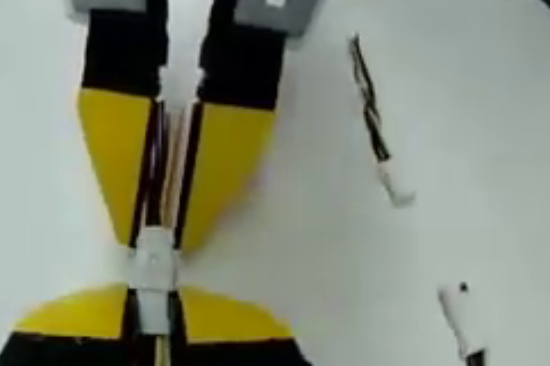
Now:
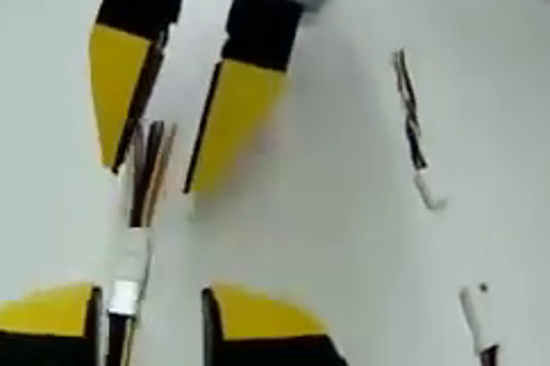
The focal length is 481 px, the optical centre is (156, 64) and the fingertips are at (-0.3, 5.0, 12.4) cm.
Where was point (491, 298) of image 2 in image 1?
[472, 298]
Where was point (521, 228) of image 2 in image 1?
[499, 220]
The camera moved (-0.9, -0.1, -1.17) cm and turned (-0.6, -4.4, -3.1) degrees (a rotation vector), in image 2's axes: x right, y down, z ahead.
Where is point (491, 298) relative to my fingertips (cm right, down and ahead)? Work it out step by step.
In image 1: (472, 298)
Lens distortion: too large to triangulate
Depth ≈ 12.6 cm
Right of the camera ≈ 12.0 cm
Down from the camera ≈ 8.4 cm
Offset = (right, down, depth) - fingertips = (12.0, 8.4, 12.6) - (-0.3, 5.0, 12.4) = (12.3, 3.4, 0.2) cm
Between the fingers? no
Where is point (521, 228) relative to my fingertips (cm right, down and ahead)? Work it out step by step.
In image 1: (499, 220)
Lens distortion: too large to triangulate
Depth ≈ 14.3 cm
Right of the camera ≈ 14.7 cm
Down from the camera ≈ 6.6 cm
Offset = (right, down, depth) - fingertips = (14.7, 6.6, 14.3) - (-0.3, 5.0, 12.4) = (15.0, 1.6, 1.9) cm
Between the fingers? no
